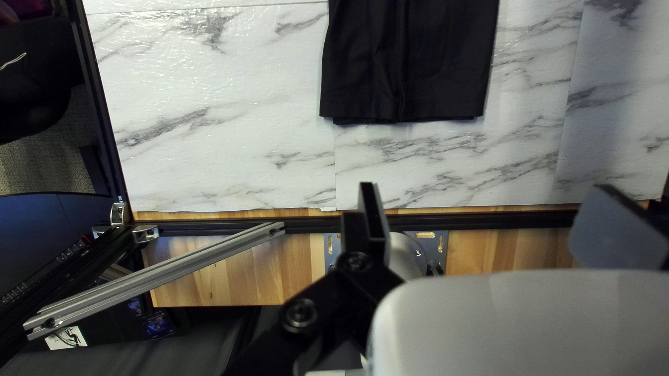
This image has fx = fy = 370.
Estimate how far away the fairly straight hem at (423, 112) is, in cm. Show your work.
Actual size ≈ 21.0 cm
Endpoints: (319, 112), (482, 112)
Apparent size = 482 − 319 = 163 px
Depth = focal length × actual size / apparent size = 370 × 21.0 / 163 = 47.7 cm
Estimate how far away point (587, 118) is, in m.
0.486
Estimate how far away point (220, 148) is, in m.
0.515
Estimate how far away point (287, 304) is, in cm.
9.6
